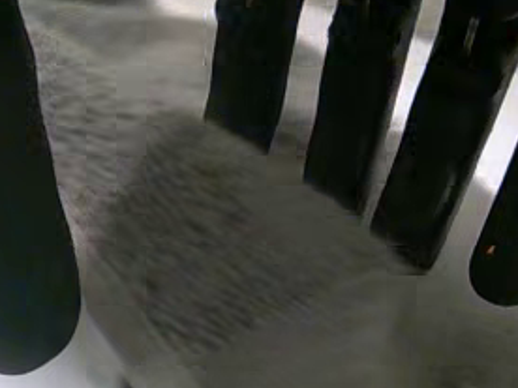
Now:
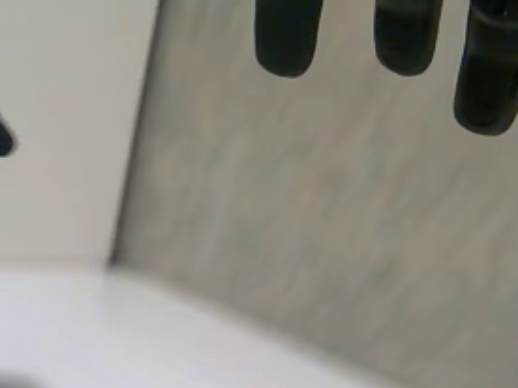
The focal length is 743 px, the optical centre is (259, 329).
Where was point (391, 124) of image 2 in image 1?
out of view
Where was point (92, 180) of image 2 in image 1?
out of view
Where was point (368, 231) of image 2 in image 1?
out of view
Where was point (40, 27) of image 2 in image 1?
out of view
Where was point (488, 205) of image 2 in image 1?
out of view
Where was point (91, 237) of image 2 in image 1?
out of view
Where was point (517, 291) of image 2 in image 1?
out of view
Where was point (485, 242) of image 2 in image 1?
out of view
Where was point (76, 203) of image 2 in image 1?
out of view
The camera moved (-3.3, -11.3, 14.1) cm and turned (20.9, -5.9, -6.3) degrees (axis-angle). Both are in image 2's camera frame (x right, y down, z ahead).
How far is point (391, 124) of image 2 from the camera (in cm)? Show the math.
Same point in image 1: out of view, so can't triangulate
Depth by eye ≈ 66.1 cm
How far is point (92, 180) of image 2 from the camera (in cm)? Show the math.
Same point in image 1: out of view, so can't triangulate
Depth by eye ≈ 83.5 cm
